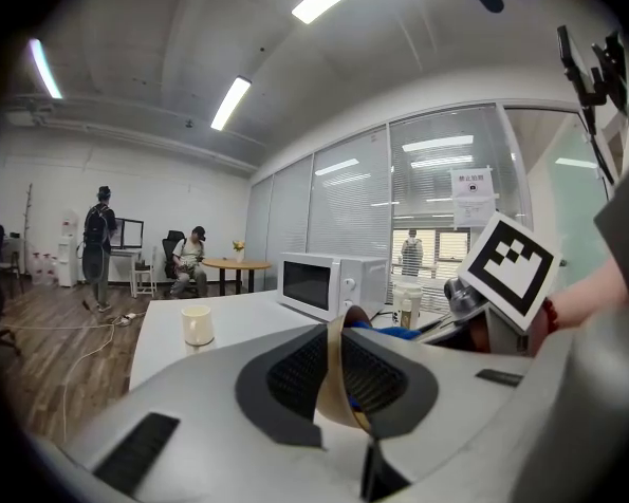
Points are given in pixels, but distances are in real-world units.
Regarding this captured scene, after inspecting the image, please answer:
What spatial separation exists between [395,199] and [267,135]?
3285mm

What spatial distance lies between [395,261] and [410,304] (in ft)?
3.255

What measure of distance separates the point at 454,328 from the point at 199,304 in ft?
2.682

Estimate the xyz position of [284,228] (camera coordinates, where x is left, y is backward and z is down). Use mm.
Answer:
(452, -2395, -345)

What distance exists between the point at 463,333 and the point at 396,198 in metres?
1.432

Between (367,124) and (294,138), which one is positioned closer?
(367,124)

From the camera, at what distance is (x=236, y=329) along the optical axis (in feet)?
1.578

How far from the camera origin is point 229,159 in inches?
113.42

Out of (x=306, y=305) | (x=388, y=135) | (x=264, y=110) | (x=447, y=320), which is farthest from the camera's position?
(x=264, y=110)

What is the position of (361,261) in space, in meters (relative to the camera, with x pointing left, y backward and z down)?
(-0.148, -0.493, 0.033)

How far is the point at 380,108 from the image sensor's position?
4.399 feet

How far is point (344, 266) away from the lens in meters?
0.529

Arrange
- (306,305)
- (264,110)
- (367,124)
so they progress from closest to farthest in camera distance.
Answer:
(306,305) → (367,124) → (264,110)

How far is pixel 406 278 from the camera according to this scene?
1.182 m

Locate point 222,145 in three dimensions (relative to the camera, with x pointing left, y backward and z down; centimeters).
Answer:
(198.1, -275.2, -220.6)

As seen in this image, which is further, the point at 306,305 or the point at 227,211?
the point at 227,211

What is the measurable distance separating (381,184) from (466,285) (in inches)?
59.49

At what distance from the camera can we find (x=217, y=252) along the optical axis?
3121 millimetres

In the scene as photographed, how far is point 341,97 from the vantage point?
1.725 meters

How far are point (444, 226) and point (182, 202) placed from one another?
401.8 centimetres

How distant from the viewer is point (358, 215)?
153.0cm

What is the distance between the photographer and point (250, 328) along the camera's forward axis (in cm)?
49.9

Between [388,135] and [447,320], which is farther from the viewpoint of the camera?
[388,135]
